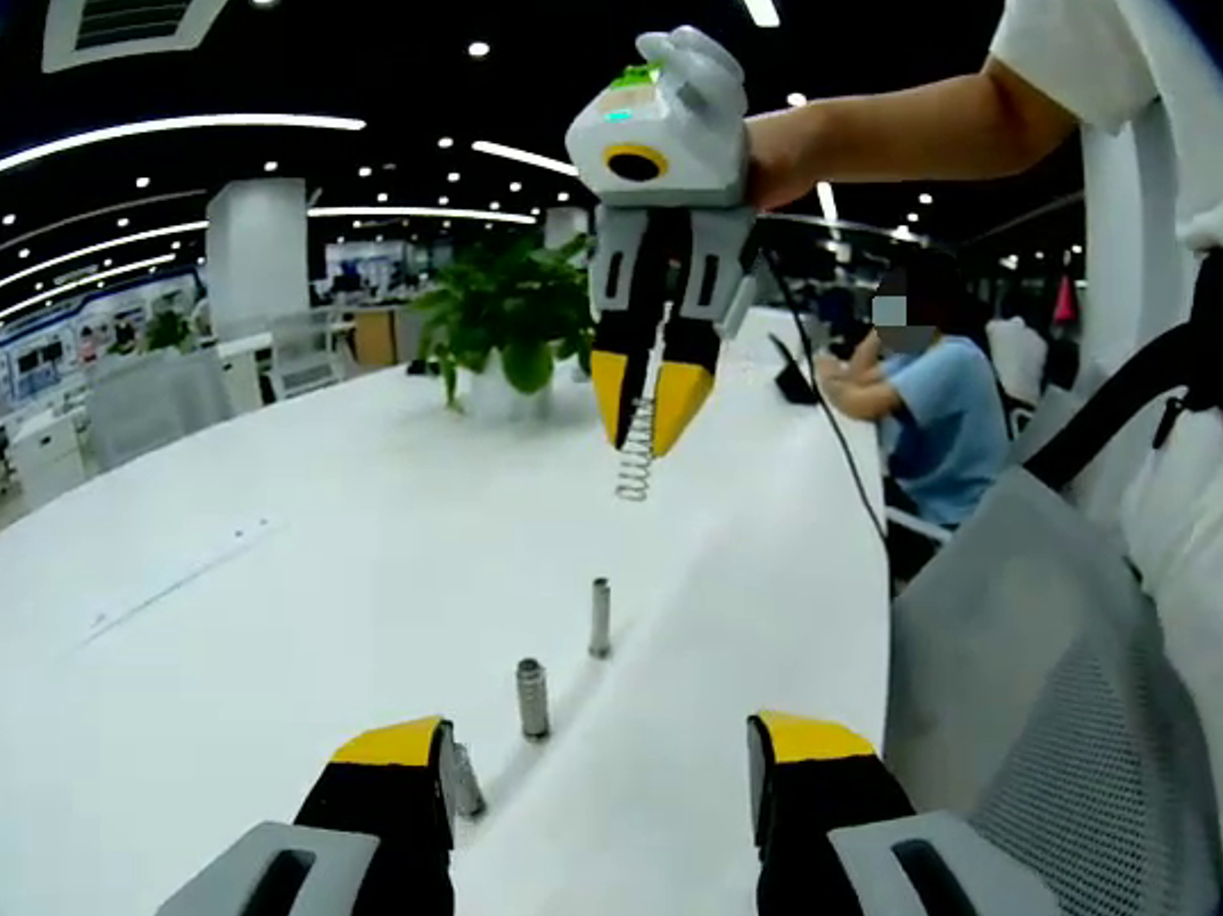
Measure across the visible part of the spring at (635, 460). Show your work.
Actual span ≈ 5.2 cm
Edge pixels: (631, 500), (643, 398)
Apparent span = √((643 − 631)² + (500 − 398)²) = 103 px
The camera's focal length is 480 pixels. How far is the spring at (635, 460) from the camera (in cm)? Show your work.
Depth = focal length × actual span / apparent span = 480 × 5.2 / 103 = 24.2 cm
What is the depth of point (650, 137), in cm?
15.3
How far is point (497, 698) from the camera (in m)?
0.279
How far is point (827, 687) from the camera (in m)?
0.281
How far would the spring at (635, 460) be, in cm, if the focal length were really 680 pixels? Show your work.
Depth = focal length × actual span / apparent span = 680 × 5.2 / 103 = 34.3 cm
